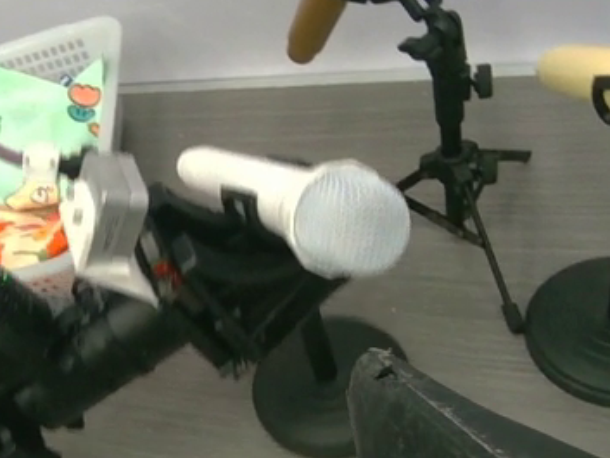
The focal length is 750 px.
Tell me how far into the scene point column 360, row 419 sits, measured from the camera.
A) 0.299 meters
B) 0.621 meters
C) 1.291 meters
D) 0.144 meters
D
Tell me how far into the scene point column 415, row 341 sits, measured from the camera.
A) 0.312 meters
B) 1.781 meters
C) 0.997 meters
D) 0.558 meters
D
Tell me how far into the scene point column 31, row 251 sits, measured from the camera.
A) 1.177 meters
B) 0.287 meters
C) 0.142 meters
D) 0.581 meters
D
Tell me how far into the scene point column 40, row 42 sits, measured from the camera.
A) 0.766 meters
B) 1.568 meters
A
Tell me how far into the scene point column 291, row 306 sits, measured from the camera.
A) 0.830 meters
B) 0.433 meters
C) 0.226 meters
B
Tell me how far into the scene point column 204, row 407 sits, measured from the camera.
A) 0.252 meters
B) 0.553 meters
B
